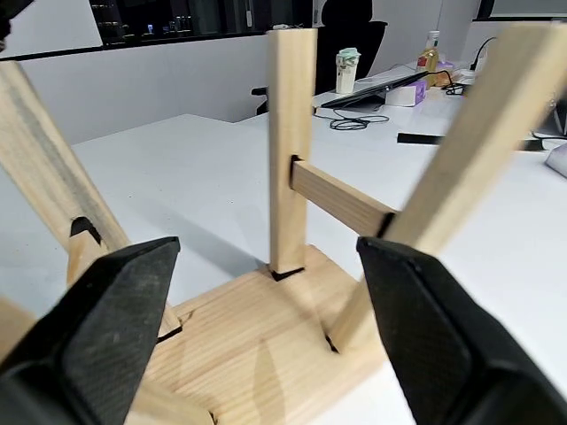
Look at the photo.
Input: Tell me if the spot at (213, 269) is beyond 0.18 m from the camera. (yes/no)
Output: Yes
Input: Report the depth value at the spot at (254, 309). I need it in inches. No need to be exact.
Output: Close to 10 in.
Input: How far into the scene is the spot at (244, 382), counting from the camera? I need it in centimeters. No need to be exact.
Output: The depth is 20 cm.
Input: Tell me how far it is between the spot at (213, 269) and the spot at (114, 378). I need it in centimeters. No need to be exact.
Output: Best guess: 26 cm.
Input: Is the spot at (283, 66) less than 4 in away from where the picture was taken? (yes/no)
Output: No
